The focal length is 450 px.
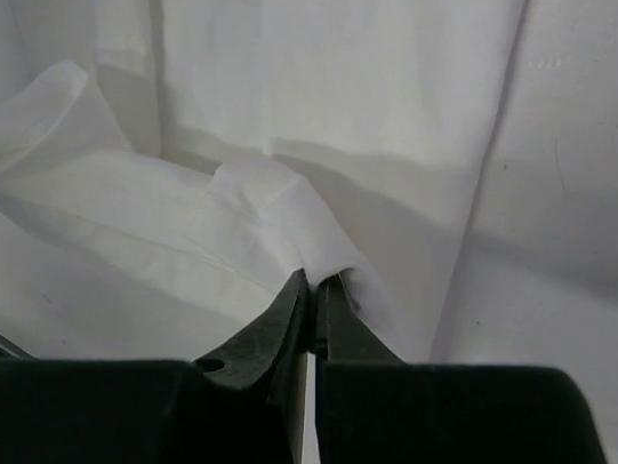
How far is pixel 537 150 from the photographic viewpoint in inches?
5.98

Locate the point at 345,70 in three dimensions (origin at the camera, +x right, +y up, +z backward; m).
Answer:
(0.014, 0.062, -0.170)

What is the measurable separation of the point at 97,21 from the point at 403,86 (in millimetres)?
170

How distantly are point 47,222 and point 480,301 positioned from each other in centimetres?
21.9

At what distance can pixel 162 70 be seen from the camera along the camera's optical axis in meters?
0.221

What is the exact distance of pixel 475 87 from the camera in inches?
5.91

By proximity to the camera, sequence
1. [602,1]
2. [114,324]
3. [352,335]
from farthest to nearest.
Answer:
[114,324] → [602,1] → [352,335]

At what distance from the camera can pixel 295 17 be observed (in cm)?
17.4

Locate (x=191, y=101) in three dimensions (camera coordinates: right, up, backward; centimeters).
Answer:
(-5.6, 6.3, -21.8)

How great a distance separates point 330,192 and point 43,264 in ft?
0.903

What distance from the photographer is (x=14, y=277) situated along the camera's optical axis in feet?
1.279

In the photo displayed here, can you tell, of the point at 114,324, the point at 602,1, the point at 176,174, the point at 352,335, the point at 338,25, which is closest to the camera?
the point at 352,335

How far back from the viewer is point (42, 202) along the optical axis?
23.3 centimetres

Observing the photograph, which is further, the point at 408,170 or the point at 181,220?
the point at 181,220

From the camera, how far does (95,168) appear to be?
220mm

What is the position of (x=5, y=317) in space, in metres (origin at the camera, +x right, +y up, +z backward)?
(-0.282, -0.079, -0.429)

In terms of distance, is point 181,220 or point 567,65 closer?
point 567,65

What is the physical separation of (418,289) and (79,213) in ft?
0.564

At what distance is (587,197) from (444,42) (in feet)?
0.238

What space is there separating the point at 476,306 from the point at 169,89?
176 millimetres

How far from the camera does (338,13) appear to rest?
165 millimetres

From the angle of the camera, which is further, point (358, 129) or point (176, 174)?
point (176, 174)

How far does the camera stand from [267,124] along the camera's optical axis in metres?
0.197
